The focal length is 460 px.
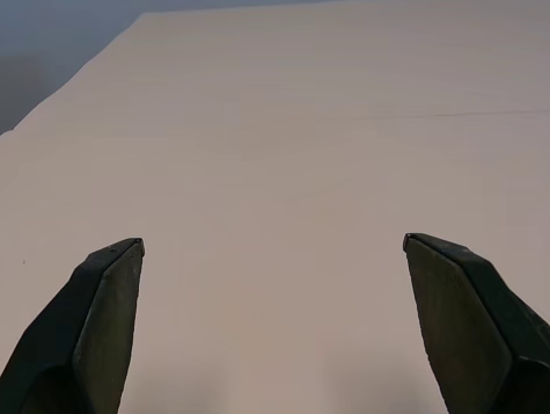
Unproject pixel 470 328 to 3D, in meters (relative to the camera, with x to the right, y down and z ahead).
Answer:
(0.038, 0.024, 0.090)

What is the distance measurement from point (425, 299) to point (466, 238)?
15.2 cm

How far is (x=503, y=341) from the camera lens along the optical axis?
0.079 m

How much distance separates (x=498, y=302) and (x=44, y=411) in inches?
3.23

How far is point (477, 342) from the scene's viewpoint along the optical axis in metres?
0.087

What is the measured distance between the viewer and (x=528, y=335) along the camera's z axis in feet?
0.260

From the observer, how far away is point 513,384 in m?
0.077

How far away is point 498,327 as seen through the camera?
3.19 inches

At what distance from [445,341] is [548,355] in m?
0.027

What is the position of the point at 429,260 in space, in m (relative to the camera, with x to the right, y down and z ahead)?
(0.038, 0.013, 0.114)

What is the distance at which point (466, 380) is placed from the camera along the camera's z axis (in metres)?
0.091

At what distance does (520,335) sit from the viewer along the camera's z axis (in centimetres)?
7.9

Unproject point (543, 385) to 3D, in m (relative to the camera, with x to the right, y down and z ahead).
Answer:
(0.043, 0.029, 0.074)

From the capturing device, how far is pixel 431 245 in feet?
0.382

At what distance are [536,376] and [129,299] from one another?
84mm

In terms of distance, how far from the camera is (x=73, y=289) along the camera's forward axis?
0.288ft
